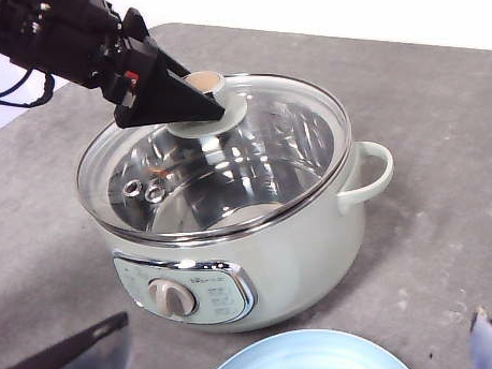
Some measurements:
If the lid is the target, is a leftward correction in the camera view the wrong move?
No.
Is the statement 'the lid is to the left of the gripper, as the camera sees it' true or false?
True.
